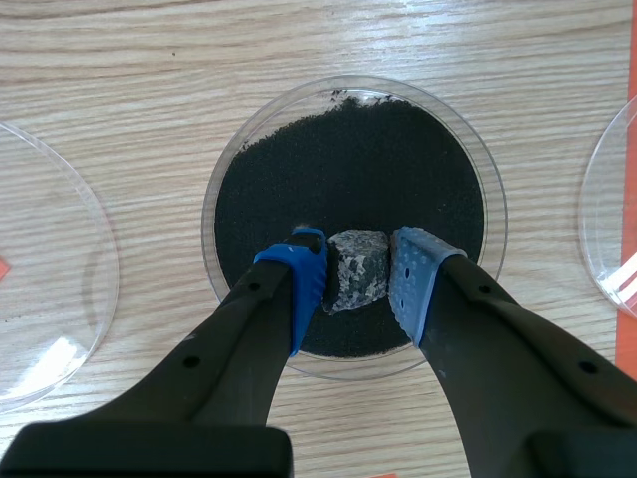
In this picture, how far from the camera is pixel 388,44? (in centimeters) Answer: 12.5 cm
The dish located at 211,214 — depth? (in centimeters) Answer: 12.9 cm
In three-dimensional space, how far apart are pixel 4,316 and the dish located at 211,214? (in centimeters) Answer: 7.9 cm
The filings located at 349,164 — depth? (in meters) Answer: 0.128 m
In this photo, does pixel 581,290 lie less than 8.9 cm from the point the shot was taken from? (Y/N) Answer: N
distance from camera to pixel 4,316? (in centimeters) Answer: 13.2 cm
